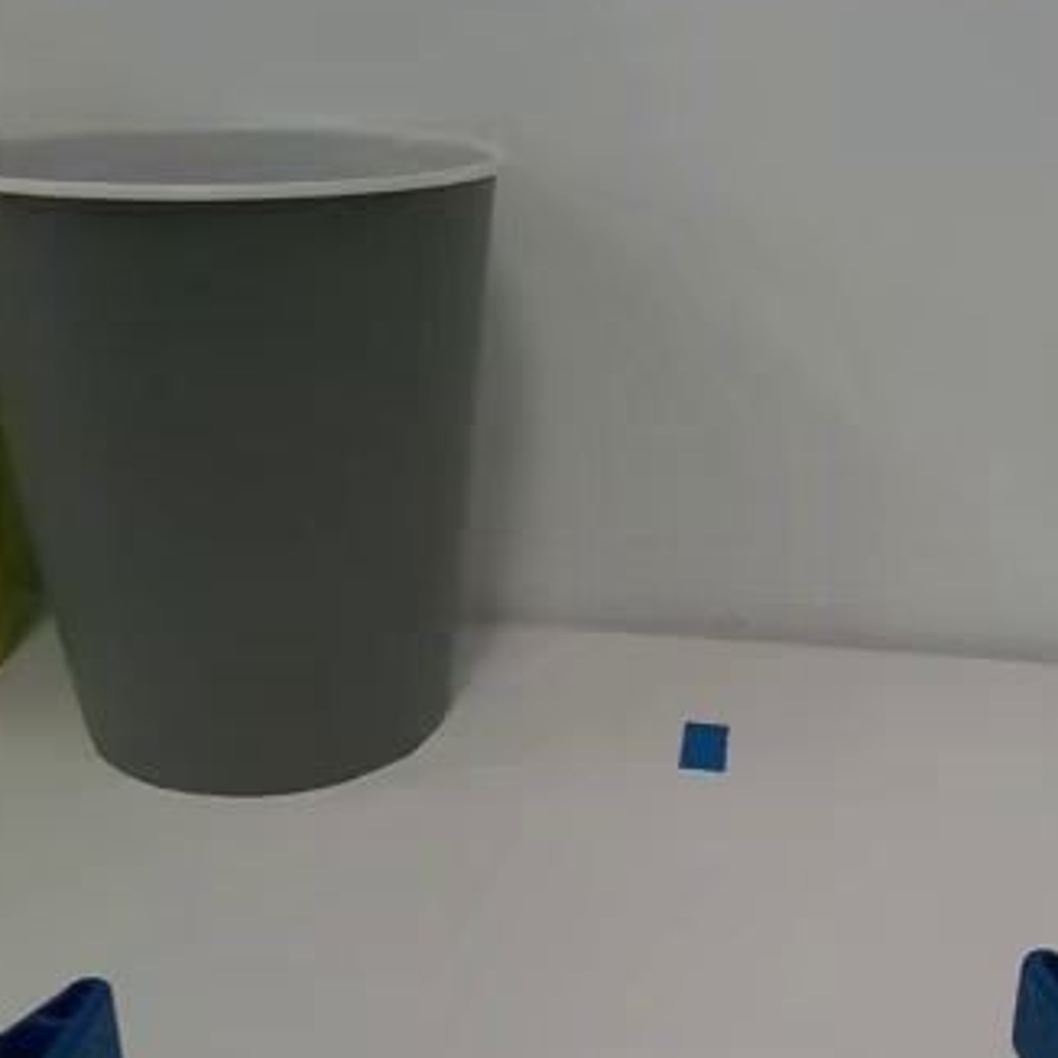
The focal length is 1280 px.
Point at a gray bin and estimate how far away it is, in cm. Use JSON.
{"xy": [235, 433], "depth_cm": 41.8}
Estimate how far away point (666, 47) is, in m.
0.516
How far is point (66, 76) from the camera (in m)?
0.548
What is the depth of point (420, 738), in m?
0.534
